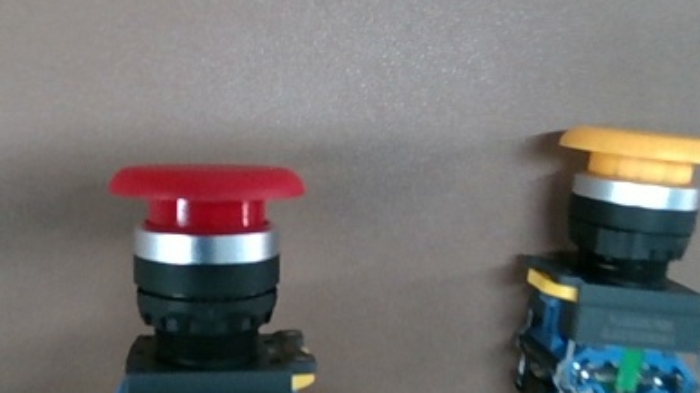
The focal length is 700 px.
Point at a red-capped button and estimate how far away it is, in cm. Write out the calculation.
Pixel: (197, 197)
Edge pixels: (207, 164), (207, 233)
Span in the image = 233 - 164 = 69 px
Actual span: about 1.4 cm
Depth = focal length * actual span / span in the image = 700 * 1.4 / 69 = 14.2 cm
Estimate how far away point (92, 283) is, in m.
0.197
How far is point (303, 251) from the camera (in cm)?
19.7
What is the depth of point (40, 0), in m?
0.189
